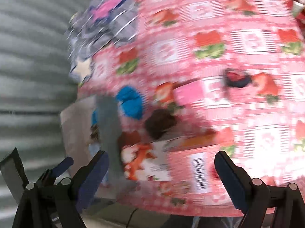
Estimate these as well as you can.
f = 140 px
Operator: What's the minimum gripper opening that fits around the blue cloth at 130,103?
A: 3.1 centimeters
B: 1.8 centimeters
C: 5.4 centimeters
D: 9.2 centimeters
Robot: D
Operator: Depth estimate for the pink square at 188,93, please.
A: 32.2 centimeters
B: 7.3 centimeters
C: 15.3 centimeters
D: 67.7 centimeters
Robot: A
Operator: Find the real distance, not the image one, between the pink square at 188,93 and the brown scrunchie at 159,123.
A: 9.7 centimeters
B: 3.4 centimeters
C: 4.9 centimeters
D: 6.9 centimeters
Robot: A
